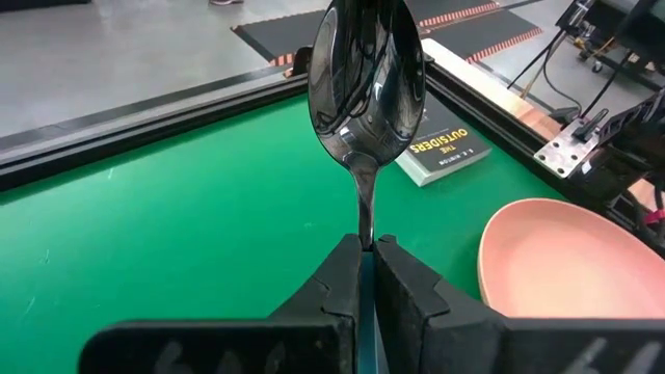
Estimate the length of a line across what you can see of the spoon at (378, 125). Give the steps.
Actual span ≈ 3.4 cm
Endpoints: (313, 125), (417, 125)
Apparent span = 417 − 313 = 104 px
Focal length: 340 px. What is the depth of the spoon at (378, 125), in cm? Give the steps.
Depth = focal length × actual span ÷ apparent span = 340 × 3.4 ÷ 104 = 11.1 cm
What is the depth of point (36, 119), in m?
1.477
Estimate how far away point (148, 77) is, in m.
1.787
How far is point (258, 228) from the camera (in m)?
0.338
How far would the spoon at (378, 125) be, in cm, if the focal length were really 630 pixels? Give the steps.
Depth = focal length × actual span ÷ apparent span = 630 × 3.4 ÷ 104 = 20.6 cm
